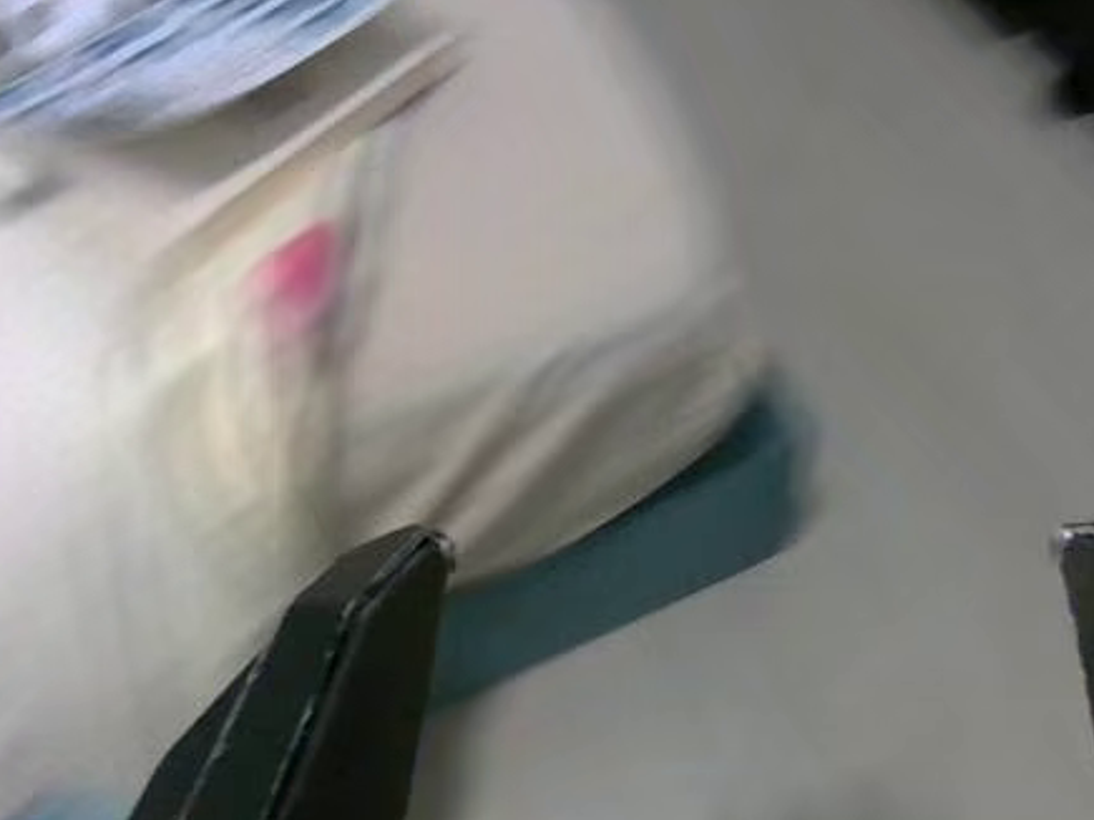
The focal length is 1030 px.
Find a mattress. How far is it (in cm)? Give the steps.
Pixel: (552, 345)
Edge pixels: (366, 206), (714, 231)
Size in pixels = sqrt((714 - 366)^2 + (231 - 206)^2) = 349 px
True size: about 16.9 cm
Distance = focal length * true size / size in pixels = 1030 * 16.9 / 349 = 49.9 cm
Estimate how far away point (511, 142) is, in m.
0.54
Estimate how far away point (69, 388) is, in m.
0.40
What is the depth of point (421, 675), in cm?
9.9
